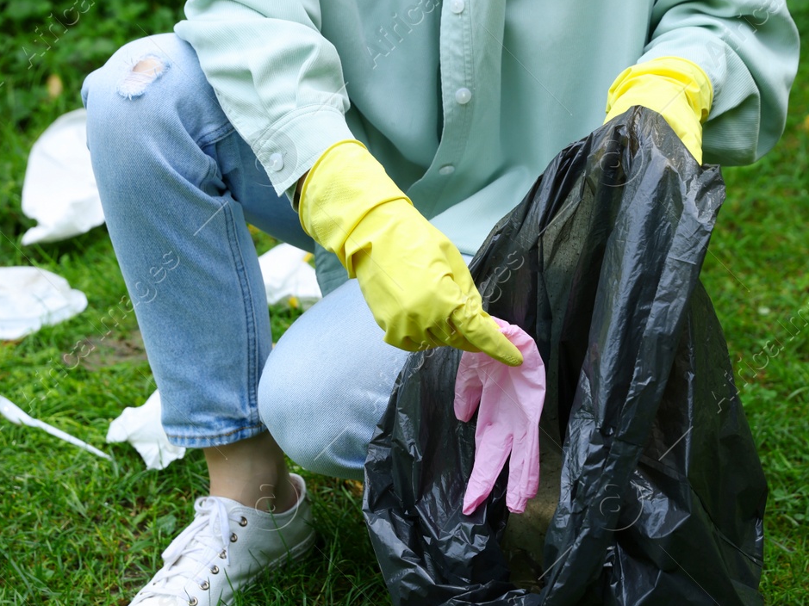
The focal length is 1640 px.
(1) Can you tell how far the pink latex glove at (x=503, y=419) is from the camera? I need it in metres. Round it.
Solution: 1.4 m
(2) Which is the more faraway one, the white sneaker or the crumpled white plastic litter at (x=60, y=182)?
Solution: the crumpled white plastic litter
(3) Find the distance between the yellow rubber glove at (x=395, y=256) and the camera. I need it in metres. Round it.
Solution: 1.3 m
